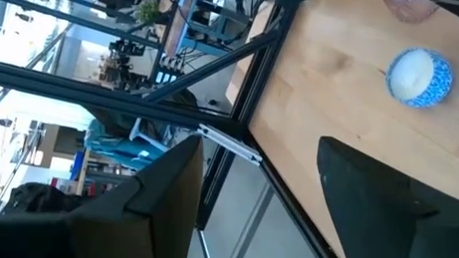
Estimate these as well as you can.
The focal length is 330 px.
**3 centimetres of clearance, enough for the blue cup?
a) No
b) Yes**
a)

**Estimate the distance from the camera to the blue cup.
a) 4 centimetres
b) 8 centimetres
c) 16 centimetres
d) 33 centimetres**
d)

